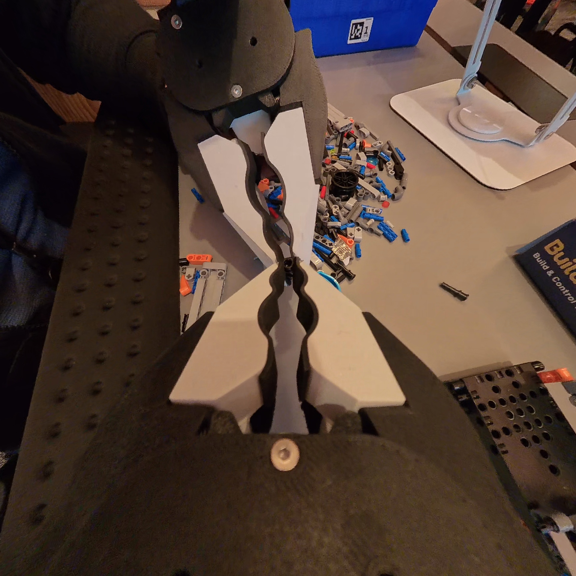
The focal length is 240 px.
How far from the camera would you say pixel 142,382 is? 6.8 cm.
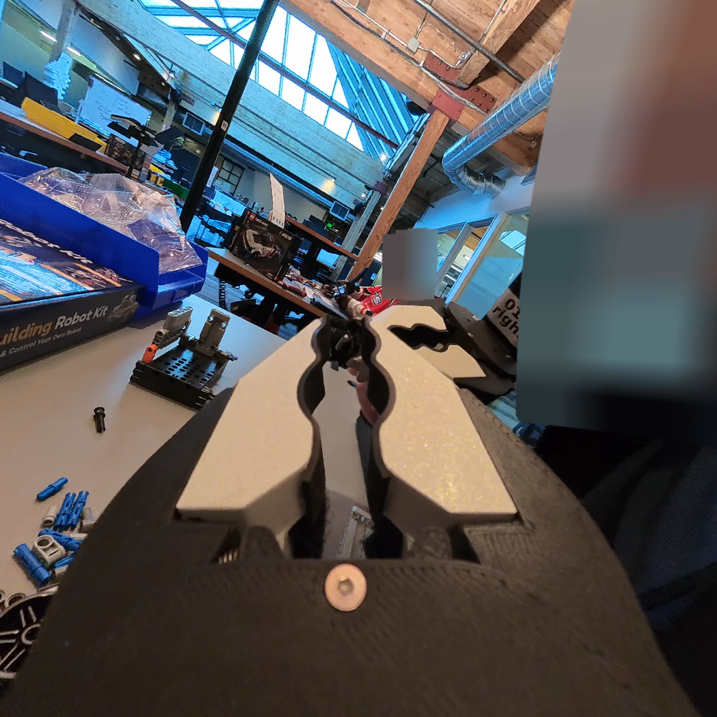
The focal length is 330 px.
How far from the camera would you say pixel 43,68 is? 477.5 cm.
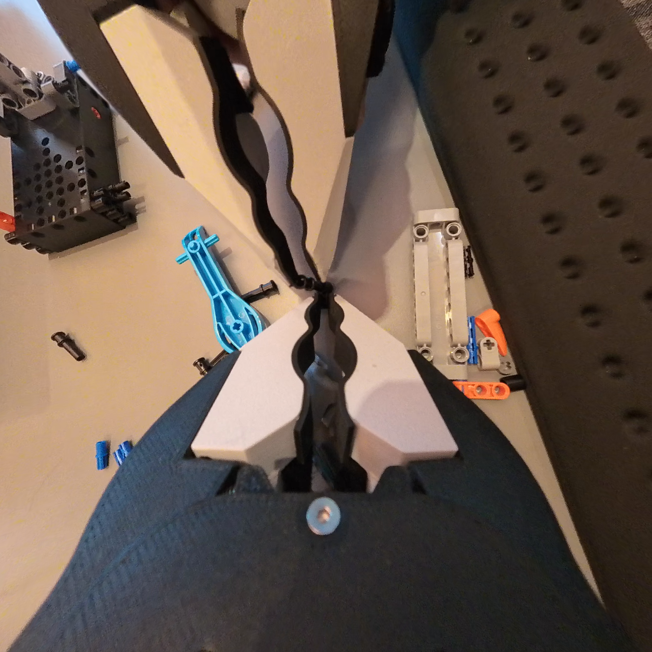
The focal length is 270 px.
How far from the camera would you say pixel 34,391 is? 18.2 cm.
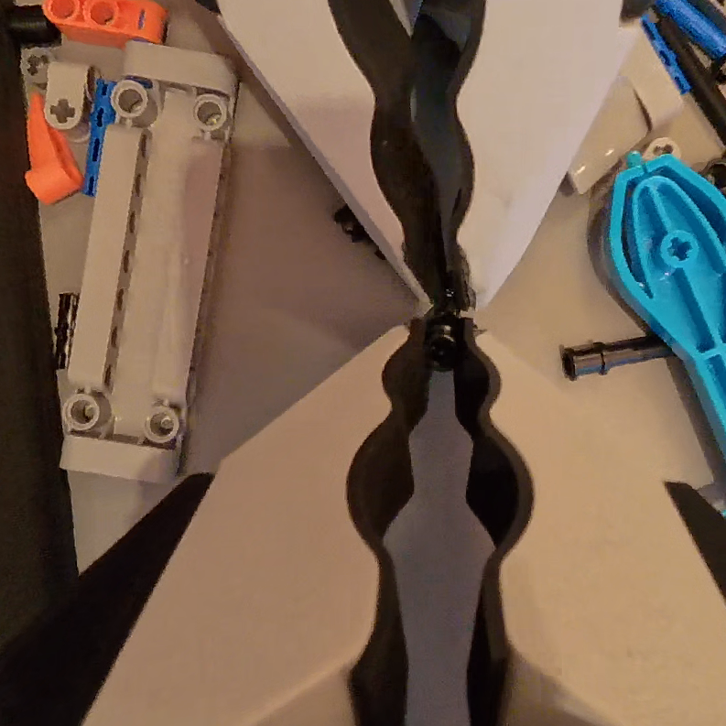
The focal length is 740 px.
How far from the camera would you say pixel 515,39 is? 10.1 cm.
